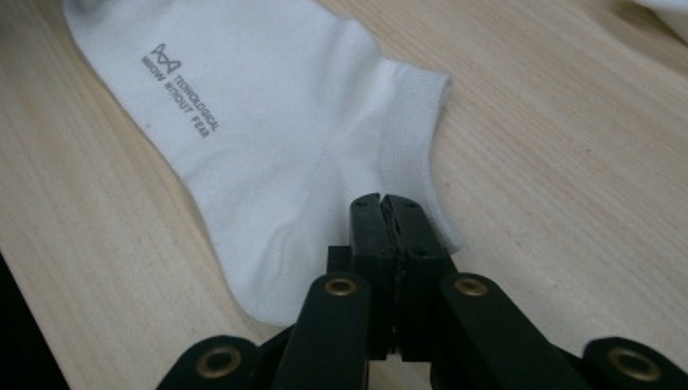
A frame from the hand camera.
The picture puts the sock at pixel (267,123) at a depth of 13 cm.
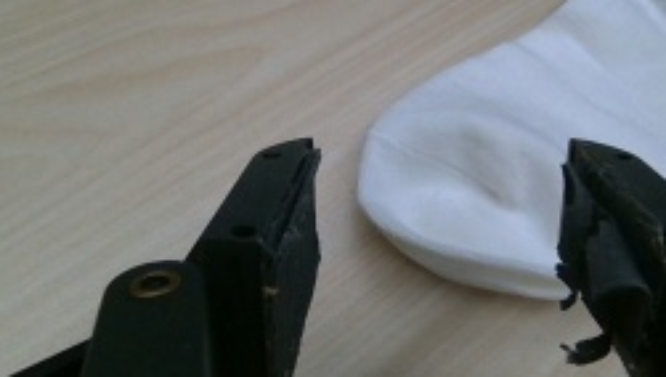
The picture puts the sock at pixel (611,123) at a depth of 18 cm.
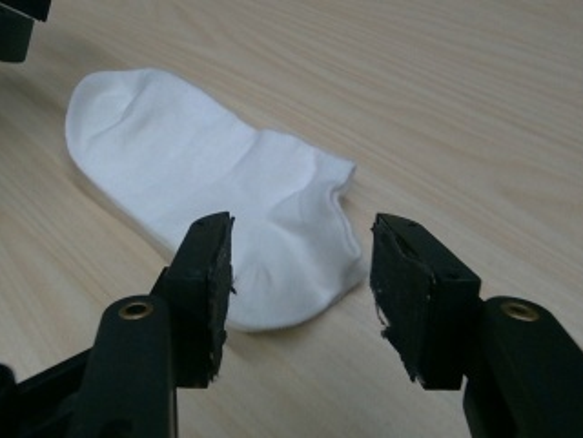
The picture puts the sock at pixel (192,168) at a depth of 20 cm.
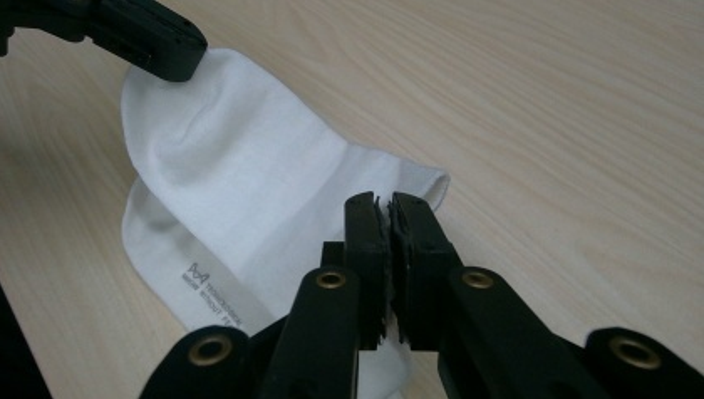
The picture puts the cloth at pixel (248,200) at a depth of 17 cm.
